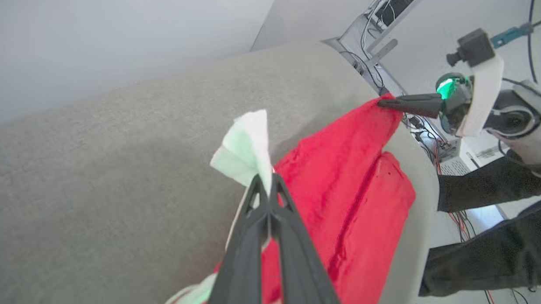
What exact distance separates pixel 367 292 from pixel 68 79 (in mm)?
548

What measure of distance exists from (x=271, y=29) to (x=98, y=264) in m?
0.591

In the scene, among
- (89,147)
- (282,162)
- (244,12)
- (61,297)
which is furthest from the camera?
(244,12)

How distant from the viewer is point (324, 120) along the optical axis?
1.449 ft

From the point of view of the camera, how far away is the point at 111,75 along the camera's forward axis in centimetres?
37.1

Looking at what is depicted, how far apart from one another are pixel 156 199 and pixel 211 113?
14.0 centimetres

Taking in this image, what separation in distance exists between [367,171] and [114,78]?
1.580 ft

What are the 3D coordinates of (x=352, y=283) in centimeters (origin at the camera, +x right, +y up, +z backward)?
(10.9, -17.6, -28.8)

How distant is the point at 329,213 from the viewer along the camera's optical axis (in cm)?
29.5

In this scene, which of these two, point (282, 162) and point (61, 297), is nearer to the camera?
point (61, 297)

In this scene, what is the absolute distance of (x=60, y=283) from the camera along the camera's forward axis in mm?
160

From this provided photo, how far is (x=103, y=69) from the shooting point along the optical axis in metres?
0.349

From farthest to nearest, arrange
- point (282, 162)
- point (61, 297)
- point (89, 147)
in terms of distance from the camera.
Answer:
point (282, 162)
point (89, 147)
point (61, 297)

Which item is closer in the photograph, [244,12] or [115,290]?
[115,290]

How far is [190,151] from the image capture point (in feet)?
0.880

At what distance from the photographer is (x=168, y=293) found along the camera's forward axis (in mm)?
189

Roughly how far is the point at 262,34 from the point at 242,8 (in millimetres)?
127

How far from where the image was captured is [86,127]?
0.226 metres

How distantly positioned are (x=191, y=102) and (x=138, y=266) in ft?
0.676

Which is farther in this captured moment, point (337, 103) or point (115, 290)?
point (337, 103)

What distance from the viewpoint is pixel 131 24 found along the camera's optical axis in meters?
0.319

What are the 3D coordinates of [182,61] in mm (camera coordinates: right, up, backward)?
(-189, 196, -453)

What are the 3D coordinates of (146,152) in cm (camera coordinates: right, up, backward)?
(-14.1, 0.0, -24.3)
